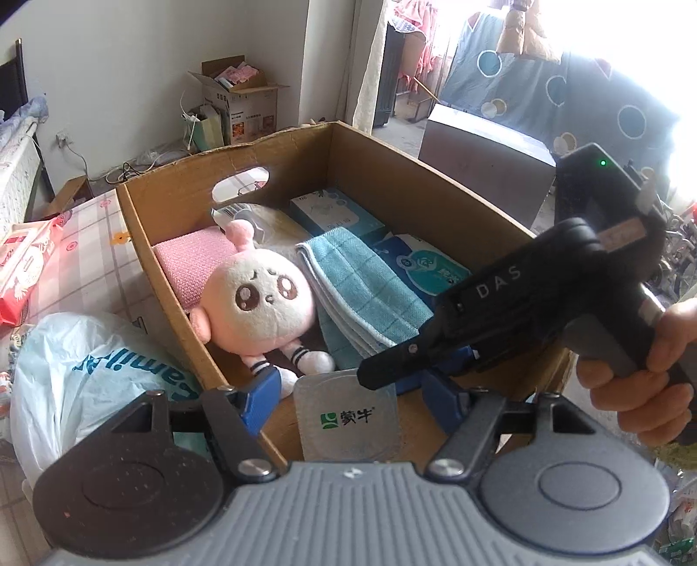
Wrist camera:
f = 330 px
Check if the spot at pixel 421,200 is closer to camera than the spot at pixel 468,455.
no
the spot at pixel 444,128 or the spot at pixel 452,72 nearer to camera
the spot at pixel 444,128
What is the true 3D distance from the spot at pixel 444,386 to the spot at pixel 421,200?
27.7 cm
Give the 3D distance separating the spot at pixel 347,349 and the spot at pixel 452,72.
249.8 cm
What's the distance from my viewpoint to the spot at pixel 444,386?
11.5 cm
